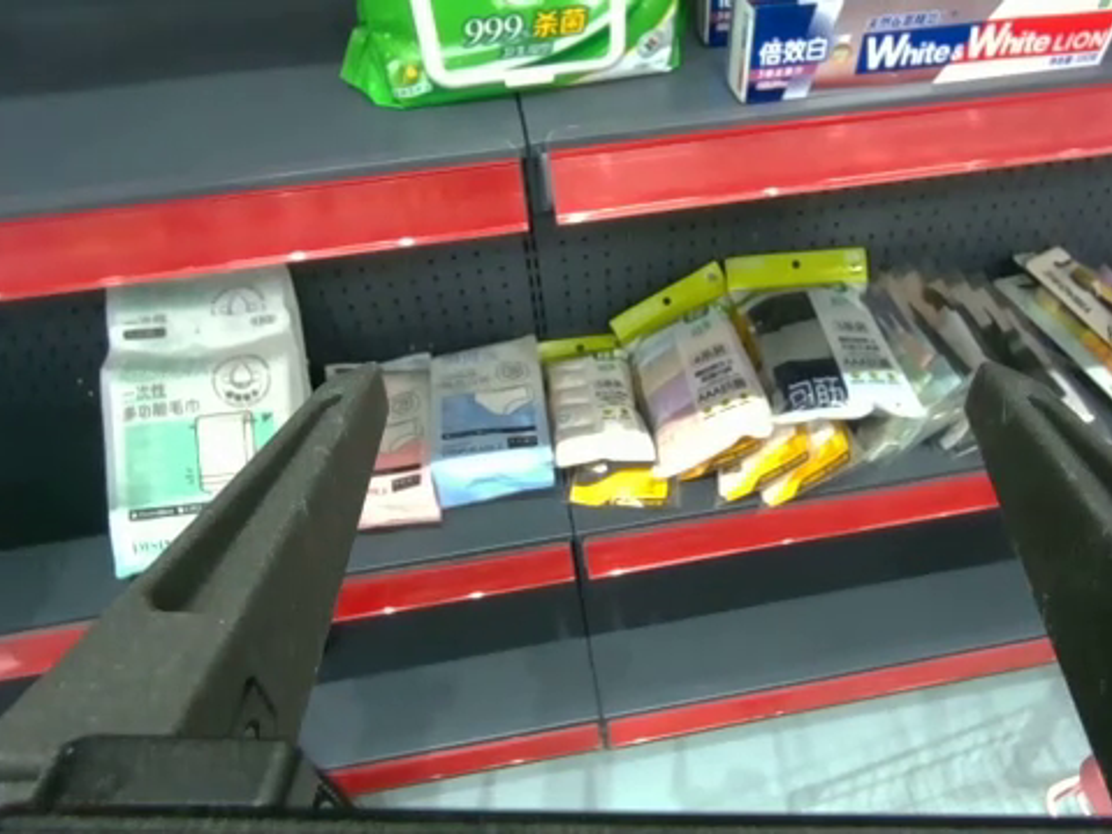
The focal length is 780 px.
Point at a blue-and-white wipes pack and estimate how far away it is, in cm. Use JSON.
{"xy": [489, 418], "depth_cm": 79.9}
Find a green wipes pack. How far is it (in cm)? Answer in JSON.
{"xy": [439, 49], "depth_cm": 43.7}
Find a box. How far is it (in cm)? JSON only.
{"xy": [814, 47], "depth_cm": 43.6}
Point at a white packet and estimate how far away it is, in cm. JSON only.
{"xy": [207, 367], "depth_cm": 74.4}
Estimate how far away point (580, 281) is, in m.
0.878
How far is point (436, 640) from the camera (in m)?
1.104
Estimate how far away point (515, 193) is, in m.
0.437
